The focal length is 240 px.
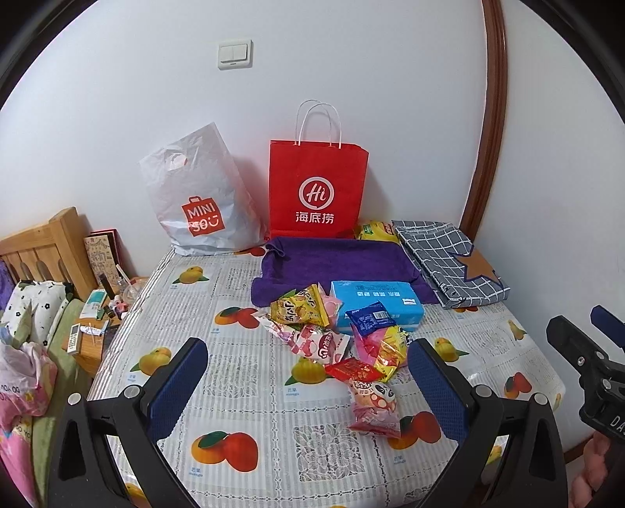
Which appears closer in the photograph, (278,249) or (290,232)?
(278,249)

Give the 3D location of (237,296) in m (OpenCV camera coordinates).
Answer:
(-0.142, 0.049, 0.462)

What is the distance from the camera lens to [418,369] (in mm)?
96

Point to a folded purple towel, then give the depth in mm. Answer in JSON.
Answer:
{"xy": [335, 262], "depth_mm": 587}

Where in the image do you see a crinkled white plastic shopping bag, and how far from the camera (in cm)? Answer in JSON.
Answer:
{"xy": [199, 195], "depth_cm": 47.8}

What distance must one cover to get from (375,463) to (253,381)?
0.649 feet

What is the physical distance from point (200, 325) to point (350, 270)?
35.2 centimetres

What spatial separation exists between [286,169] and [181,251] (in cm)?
34.1

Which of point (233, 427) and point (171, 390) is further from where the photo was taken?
point (233, 427)

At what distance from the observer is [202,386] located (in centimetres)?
28.6

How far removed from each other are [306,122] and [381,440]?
68.6cm

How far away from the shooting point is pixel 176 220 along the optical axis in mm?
516

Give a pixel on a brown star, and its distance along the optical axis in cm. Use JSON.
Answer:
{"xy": [478, 265], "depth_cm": 55.9}

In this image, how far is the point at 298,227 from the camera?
61.1cm

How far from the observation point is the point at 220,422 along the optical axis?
0.247 meters

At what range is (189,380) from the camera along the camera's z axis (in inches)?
3.26

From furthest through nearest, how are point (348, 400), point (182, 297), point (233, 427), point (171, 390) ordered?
point (182, 297) > point (348, 400) > point (233, 427) > point (171, 390)

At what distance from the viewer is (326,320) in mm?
353

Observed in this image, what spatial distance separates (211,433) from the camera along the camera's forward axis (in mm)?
230

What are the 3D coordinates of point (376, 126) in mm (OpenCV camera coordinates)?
(189, -403, 560)
